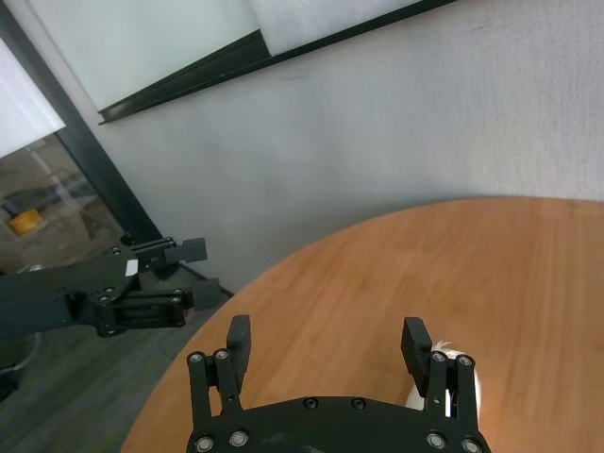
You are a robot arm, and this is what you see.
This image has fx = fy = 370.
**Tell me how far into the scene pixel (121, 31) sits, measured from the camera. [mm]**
1013

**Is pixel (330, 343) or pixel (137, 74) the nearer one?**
pixel (330, 343)

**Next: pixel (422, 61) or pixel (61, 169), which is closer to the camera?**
pixel (422, 61)

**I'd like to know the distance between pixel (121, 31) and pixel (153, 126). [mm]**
326

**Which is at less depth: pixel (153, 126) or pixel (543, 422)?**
pixel (543, 422)

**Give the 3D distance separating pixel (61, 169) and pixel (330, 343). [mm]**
3663

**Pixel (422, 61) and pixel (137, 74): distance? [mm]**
949

